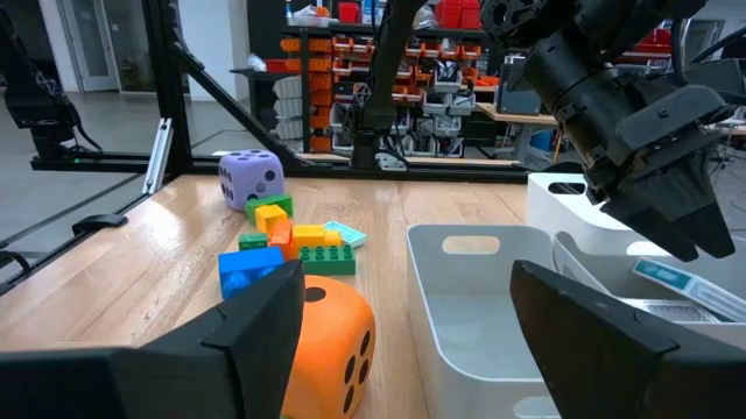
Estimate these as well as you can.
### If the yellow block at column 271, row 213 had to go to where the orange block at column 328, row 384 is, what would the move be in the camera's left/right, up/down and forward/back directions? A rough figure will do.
4 inches right, then 4 inches down, then 10 inches back

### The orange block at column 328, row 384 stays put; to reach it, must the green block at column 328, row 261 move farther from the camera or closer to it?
Closer

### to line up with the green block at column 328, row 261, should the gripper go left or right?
Left

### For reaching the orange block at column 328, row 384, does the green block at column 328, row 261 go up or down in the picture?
Down

